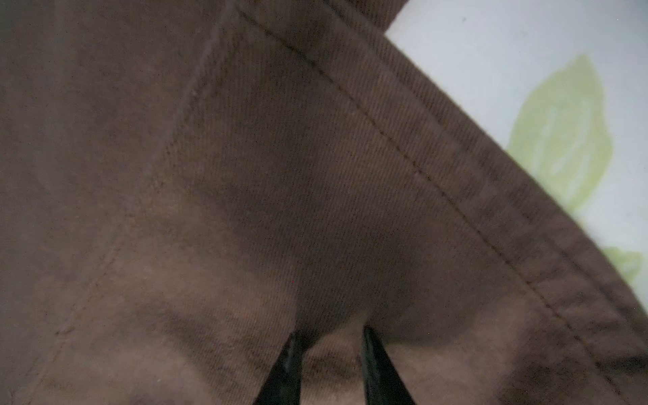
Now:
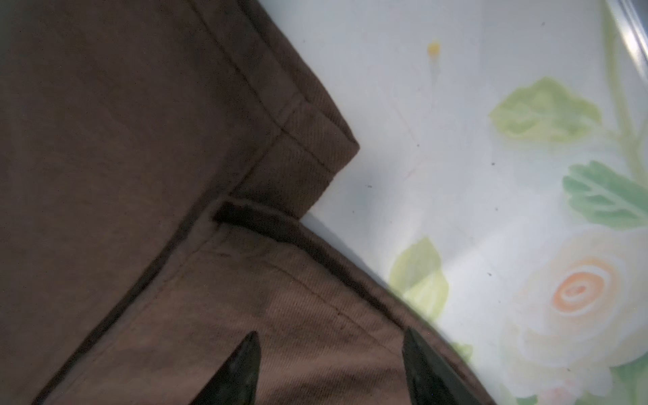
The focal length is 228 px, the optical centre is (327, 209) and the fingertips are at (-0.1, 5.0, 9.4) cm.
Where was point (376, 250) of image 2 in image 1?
[497, 85]
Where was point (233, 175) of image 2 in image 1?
out of view
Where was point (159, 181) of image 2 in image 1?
out of view
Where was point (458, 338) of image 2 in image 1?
[616, 240]
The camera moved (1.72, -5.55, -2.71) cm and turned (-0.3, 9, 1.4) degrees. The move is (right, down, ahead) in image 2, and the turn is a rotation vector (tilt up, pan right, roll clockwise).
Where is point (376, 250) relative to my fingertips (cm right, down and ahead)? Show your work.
Same point in image 1: (497, 85)
Lens distortion: small
Corrected for the turn = (497, 85) rotated by (0.3, -9, -1.4) degrees = (444, 92)
Disparity in y = 92 - 250 = -158 px
Pixels from centre = 92 - 209 = -117 px
Depth = (focal length * move down - pixels from centre * move ahead) / disparity = (228 * (-5.55) - (-117) * (-2.71)) / (-158) = (-1265.4 - 317.07) / (-158) = -1582.47 / (-158) = 10.0 cm
Right of the camera = (x - centre x) * depth / focal length = (376 - 327) * 10.0 / 228 = 2.1 cm
Down from the camera = (y - centre y) * depth / focal length = (250 - 209) * 10.0 / 228 = 1.8 cm
Offset = (right, down, depth) - fingertips = (2.1, 1.8, 10.0) - (-0.1, 5.0, 9.4) = (2.2, -3.2, 0.6) cm
If I closed now, would that point be between the fingertips? no
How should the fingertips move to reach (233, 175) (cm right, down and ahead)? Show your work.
Same point in image 1: out of view, so can't triangulate
Depth by eye: about 9.2 cm
Right of the camera = (x - centre x) * depth / focal length = (233 - 327) * 9.2 / 228 = -3.8 cm
Down from the camera = (y - centre y) * depth / focal length = (175 - 209) * 9.2 / 228 = -1.4 cm
Offset = (right, down, depth) - fingertips = (-3.8, -1.4, 9.2) - (-0.1, 5.0, 9.4) = (-3.7, -6.4, -0.2) cm
If I closed now, would that point be between the fingertips? no
